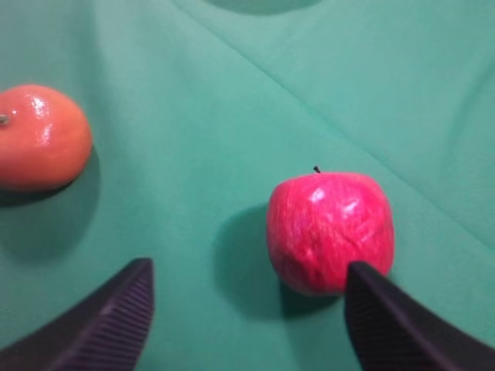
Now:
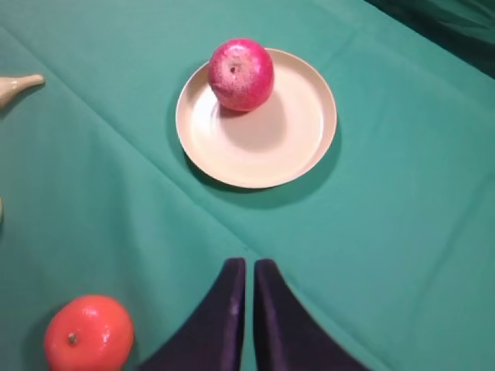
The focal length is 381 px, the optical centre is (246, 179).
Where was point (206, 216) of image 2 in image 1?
[192, 24]
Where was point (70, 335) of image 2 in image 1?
[1, 115]
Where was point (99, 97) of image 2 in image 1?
out of view
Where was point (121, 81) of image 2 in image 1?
out of view
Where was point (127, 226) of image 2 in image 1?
[91, 34]
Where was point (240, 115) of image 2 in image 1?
out of view
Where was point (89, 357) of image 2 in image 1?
[24, 145]
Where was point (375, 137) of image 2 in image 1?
out of view
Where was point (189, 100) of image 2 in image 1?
out of view
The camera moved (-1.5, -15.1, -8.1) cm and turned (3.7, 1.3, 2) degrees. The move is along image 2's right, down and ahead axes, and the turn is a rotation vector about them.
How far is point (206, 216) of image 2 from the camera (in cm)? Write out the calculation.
Match in image 1: (192, 24)
Lens distortion: small
Corrected for the turn = (192, 24) rotated by (-3.7, -1.3, -2) degrees = (180, 54)
Shift in y = 54 - 216 = -162 px
Pixels from centre = 54 - 179 = -125 px
Depth = (focal length * move down - pixels from centre * move ahead) / shift = (381 * (-15.1) - (-125) * (-8.1)) / (-162) = (-5753.1 - 1012.5) / (-162) = -6765.6 / (-162) = 41.8 cm
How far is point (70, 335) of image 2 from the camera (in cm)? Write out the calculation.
Match in image 1: (1, 115)
Lens distortion: small
Corrected for the turn = (1, 115) rotated by (-3.7, -1.3, -2) degrees = (-11, 148)
Shift in y = 148 - 335 = -187 px
Pixels from centre = 148 - 179 = -31 px
Depth = (focal length * move down - pixels from centre * move ahead) / shift = (381 * (-15.1) - (-31) * (-8.1)) / (-187) = (-5753.1 - 251.1) / (-187) = -6004.2 / (-187) = 32.1 cm
